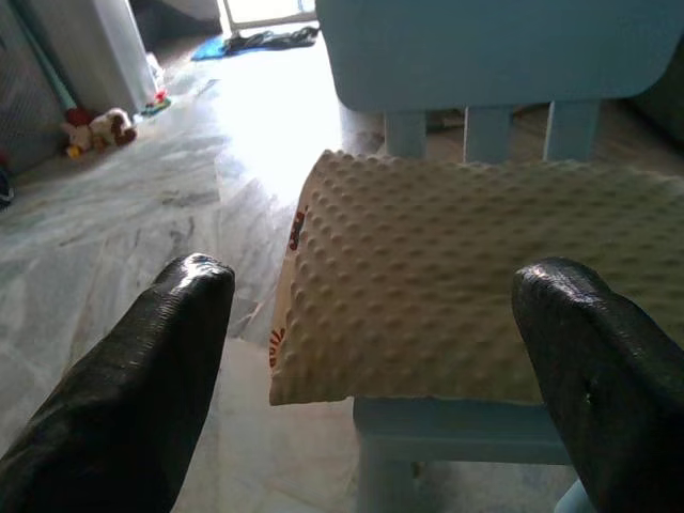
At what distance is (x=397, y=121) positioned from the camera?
0.488 metres

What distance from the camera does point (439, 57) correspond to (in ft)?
1.465

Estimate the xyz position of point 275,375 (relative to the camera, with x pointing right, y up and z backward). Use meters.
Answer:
(-0.057, -0.094, -0.346)

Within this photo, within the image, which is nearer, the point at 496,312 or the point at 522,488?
the point at 496,312

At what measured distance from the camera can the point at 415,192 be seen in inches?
16.66

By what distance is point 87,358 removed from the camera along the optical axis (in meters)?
0.063

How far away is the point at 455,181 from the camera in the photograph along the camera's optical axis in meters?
0.427

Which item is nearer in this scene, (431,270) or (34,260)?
(431,270)

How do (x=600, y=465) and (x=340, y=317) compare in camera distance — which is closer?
(x=600, y=465)

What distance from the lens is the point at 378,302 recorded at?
35.0 centimetres

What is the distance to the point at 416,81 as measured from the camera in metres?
0.461

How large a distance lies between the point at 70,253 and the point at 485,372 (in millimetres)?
1152

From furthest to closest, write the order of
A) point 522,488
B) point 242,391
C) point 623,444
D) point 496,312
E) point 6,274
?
point 6,274
point 242,391
point 522,488
point 496,312
point 623,444

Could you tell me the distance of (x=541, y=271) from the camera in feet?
0.297

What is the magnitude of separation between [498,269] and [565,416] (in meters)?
0.287

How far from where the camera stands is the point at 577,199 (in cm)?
39.2

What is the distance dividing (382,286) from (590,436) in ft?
0.938

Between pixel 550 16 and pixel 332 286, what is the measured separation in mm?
334

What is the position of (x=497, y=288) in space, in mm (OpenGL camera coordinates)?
(119, -25, -346)

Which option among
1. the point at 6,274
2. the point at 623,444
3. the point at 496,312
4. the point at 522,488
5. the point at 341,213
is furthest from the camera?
the point at 6,274

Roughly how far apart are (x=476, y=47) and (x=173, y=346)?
46.0cm

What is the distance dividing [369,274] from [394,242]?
3.8 centimetres

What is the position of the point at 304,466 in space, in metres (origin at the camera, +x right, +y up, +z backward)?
(-0.065, -0.319, -0.663)
